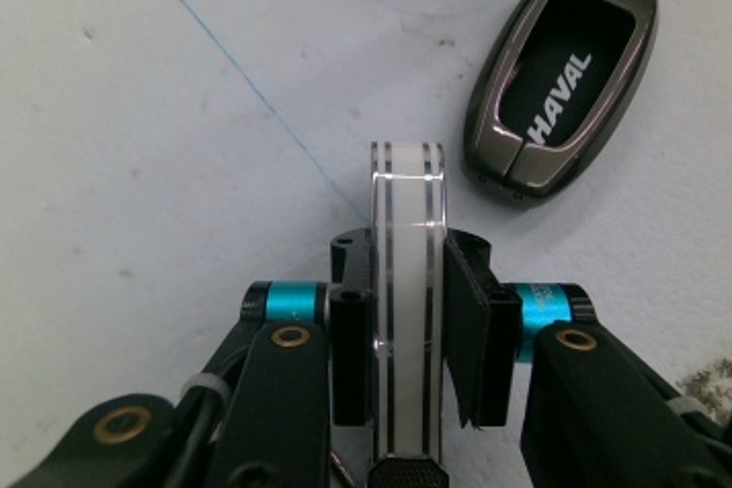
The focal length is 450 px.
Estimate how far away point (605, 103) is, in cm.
11.8
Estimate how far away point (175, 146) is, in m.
0.134
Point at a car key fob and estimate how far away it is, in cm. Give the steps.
Pixel: (568, 56)
Edge pixels: (491, 55), (618, 118)
Span in the image = √((618 - 491)² + (118 - 55)²) = 142 px
Actual span ≈ 3.8 cm
Distance = focal length × actual span / span in the image = 450 × 3.8 / 142 = 12.0 cm
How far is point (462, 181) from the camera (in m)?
0.129
